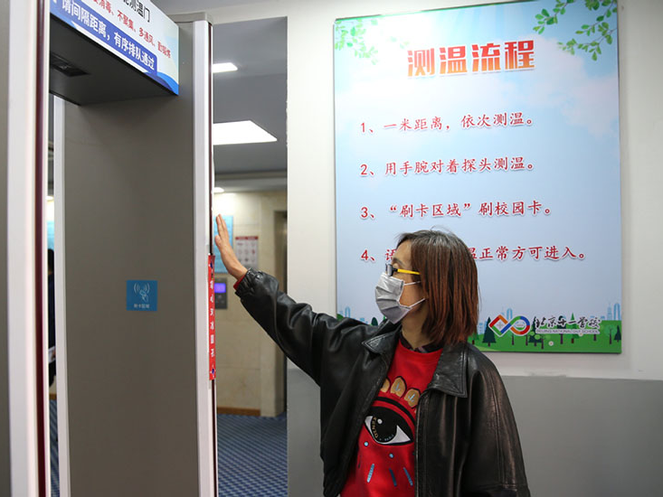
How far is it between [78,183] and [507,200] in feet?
5.57

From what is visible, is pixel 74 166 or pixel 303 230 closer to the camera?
pixel 74 166

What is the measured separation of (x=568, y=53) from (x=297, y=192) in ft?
4.29

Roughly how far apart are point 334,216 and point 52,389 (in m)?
6.09

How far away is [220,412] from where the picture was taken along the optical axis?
22.2 ft

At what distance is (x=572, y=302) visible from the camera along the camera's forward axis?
6.79 feet

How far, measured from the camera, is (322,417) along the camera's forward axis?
1.85m

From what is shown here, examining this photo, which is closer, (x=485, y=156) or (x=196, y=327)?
(x=196, y=327)

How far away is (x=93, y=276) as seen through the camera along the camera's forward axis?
1723mm

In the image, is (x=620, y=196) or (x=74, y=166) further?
(x=620, y=196)

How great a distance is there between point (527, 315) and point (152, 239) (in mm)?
1541

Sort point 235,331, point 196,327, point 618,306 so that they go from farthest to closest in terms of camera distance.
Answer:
point 235,331 > point 618,306 > point 196,327

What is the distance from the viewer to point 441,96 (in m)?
2.18

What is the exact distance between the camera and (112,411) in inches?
67.6

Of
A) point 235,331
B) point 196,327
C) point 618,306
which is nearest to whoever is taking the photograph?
point 196,327

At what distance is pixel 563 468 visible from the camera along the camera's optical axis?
6.81ft

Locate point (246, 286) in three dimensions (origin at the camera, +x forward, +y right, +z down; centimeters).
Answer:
(183, -32, 14)

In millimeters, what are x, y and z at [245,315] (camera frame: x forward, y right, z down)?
(6670, -1174, 919)

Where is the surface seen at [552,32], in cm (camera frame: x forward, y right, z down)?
(211, 94, -92)

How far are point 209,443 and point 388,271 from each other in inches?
33.2

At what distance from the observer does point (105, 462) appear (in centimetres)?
172

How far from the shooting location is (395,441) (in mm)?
1571

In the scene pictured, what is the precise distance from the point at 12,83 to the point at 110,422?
1232mm
